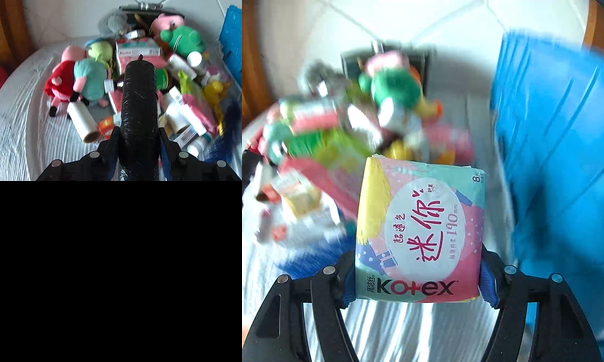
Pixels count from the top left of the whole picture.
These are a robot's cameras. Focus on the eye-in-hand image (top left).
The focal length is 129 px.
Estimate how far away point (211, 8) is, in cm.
51.6
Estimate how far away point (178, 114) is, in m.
0.26
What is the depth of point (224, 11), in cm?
51.9
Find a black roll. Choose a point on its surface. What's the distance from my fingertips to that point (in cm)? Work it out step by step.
Where the fingertips would meet: at (137, 130), depth ~ 13.1 cm
Black roll: at (139, 121), depth ~ 10.7 cm
Ahead = object depth - fingertip depth = 10.7 - 13.1 = -2.4 cm
Right of the fingertips ~ 0.2 cm
Down from the fingertips ~ -1.4 cm
Total distance = sqrt(ahead**2 + right**2 + down**2) = sqrt((-2.4)**2 + 0.2**2 + (-1.4)**2) = 2.8 cm
